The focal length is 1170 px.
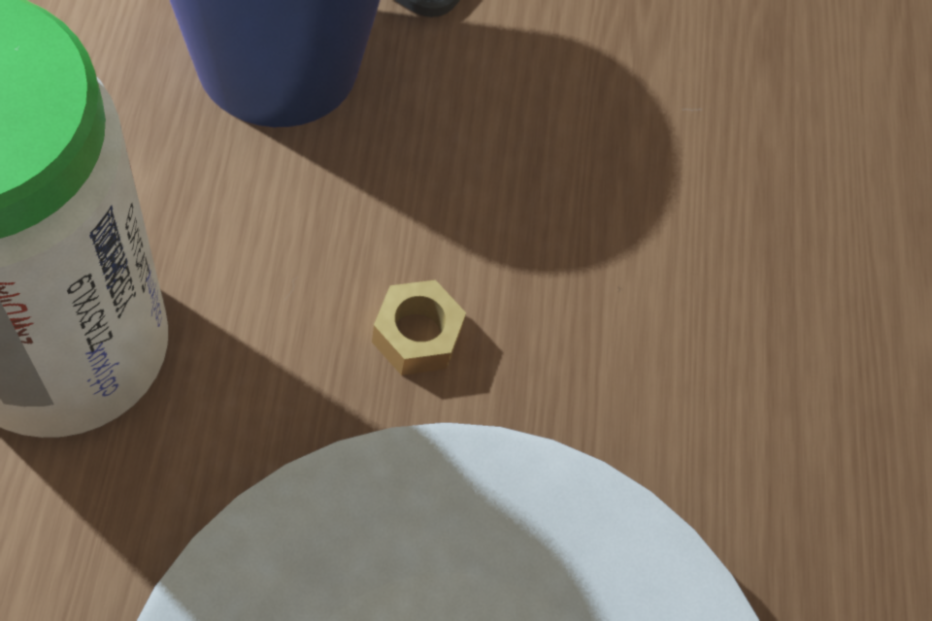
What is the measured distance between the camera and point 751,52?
0.451 m

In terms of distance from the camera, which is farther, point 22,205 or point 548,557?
point 548,557

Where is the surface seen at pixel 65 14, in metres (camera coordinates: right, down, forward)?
(-0.143, -0.106, 0.419)

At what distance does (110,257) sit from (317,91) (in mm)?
131

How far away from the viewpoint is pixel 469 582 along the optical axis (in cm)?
34.4

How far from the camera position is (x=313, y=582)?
13.17 inches

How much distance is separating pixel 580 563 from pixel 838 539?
0.087 metres

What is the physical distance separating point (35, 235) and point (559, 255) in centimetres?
19.3

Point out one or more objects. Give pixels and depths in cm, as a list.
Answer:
- nut [427, 306]: 37.8 cm

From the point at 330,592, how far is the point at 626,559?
87mm

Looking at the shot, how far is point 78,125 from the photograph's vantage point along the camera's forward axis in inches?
9.76

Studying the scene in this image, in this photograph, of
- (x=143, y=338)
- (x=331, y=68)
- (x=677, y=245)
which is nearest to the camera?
(x=143, y=338)

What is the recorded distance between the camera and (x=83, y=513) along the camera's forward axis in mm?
343

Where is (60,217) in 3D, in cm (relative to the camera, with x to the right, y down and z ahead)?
(-8.9, -2.0, 25.7)

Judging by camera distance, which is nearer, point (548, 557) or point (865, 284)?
point (548, 557)

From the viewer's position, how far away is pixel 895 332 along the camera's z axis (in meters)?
0.405

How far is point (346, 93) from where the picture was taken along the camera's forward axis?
414mm

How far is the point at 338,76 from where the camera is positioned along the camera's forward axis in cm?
39.2
